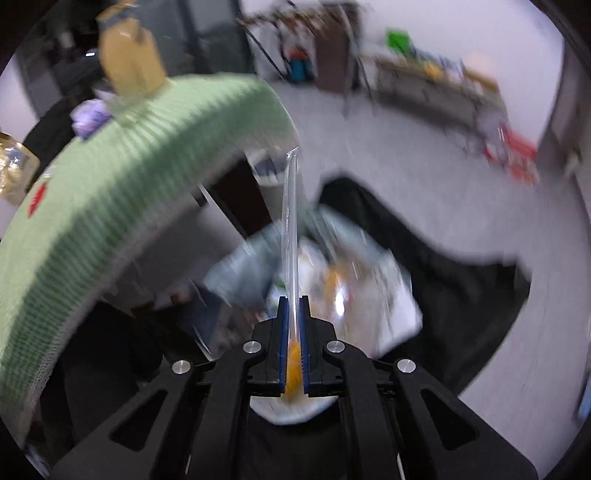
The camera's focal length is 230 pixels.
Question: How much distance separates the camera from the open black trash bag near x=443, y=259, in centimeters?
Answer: About 33.4 cm.

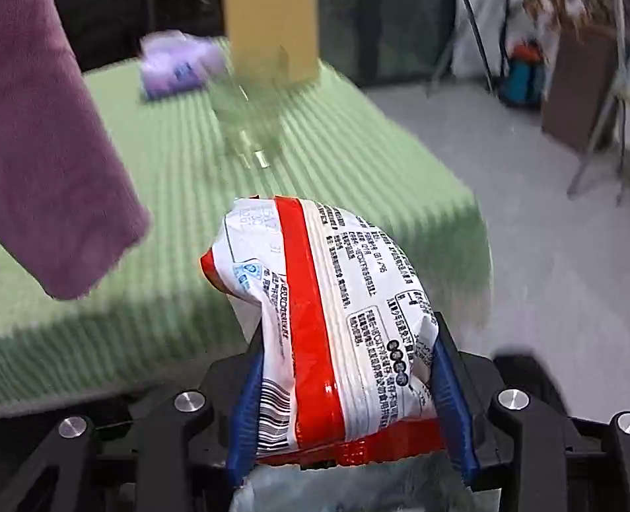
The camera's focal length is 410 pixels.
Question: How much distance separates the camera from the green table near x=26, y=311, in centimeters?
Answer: About 25.3 cm.

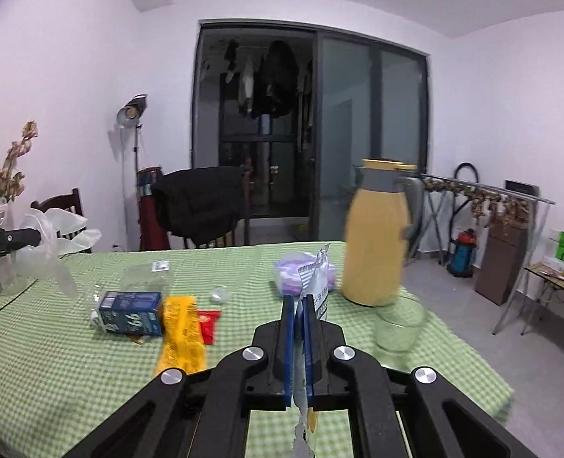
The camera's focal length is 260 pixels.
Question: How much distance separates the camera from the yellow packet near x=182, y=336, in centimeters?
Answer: About 38.0 cm.

